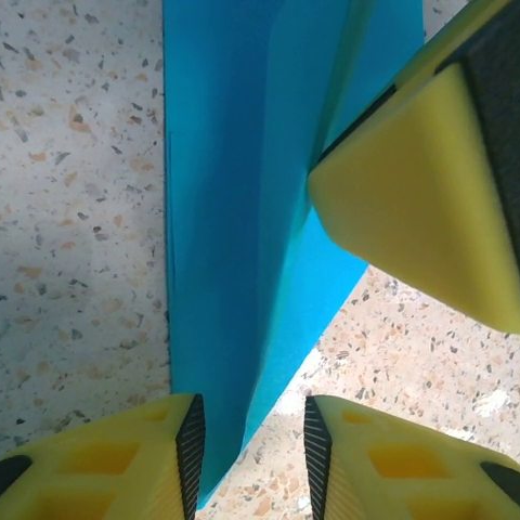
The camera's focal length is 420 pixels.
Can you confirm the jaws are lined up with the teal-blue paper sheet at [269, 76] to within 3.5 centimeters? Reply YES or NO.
NO.
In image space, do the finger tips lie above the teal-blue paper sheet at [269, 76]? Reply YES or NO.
NO.
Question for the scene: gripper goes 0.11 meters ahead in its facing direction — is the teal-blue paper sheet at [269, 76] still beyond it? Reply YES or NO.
NO.
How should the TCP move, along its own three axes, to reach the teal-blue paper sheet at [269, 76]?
Right: 0.3 centimeters / up: 6.5 centimeters / forward: 5.9 centimeters.
